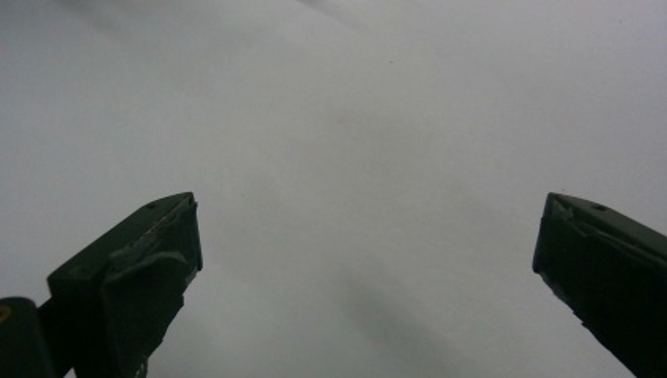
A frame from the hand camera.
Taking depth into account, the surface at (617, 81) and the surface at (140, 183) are 30.7 cm apart.
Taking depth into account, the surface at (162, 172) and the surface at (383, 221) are 12.2 cm apart.
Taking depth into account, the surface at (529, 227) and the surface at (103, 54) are 28.9 cm apart.
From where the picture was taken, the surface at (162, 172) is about 18.7 cm away.
